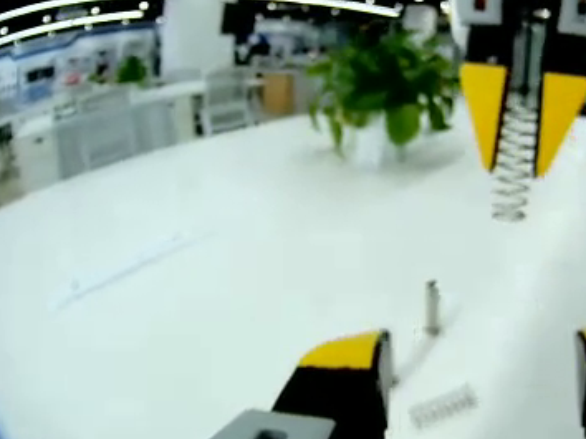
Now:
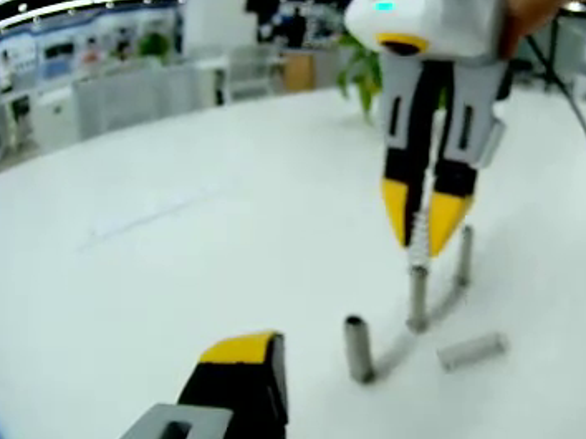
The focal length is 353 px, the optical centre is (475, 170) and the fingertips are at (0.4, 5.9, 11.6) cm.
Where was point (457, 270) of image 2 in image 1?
[428, 320]
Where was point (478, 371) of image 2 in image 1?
[448, 427]
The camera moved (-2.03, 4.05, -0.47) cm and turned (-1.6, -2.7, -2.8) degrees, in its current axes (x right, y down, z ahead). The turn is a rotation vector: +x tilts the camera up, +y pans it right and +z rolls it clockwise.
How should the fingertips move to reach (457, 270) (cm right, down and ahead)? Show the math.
Match in image 1: (428, 320)
Lens distortion: too large to triangulate
Depth by eye ≈ 31.9 cm
Right of the camera ≈ -1.7 cm
Down from the camera ≈ 9.3 cm
From the fingertips = (right, down, depth) - fingertips = (-1.7, 9.3, 31.9) - (0.4, 5.9, 11.6) = (-2.1, 3.4, 20.3) cm
Is that point where the fingertips would close? no
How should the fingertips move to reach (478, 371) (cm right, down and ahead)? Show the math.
Match in image 1: (448, 427)
Lens distortion: too large to triangulate
Depth by eye ≈ 22.3 cm
Right of the camera ≈ 0.2 cm
Down from the camera ≈ 14.3 cm
From the fingertips = (right, down, depth) - fingertips = (0.2, 14.3, 22.3) - (0.4, 5.9, 11.6) = (-0.2, 8.4, 10.7) cm
Is that point where the fingertips would close? no
